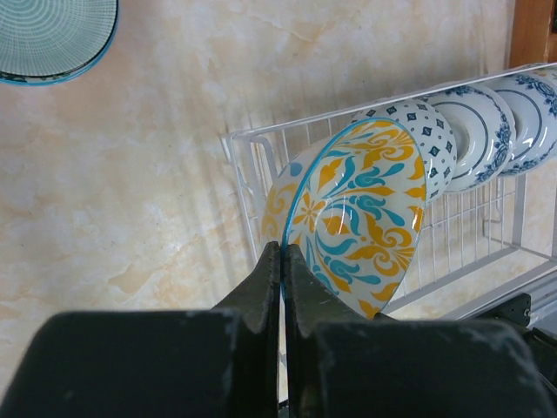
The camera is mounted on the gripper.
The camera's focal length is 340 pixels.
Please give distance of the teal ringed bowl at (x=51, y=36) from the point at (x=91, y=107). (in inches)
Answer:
3.5 in
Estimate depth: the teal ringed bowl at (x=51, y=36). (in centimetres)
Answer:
22.1 cm
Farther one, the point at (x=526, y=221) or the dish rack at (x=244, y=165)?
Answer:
the point at (x=526, y=221)
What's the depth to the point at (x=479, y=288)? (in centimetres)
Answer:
57.7 cm
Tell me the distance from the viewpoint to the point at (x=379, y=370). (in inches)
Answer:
1.2 in
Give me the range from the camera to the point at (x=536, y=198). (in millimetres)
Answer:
581 mm
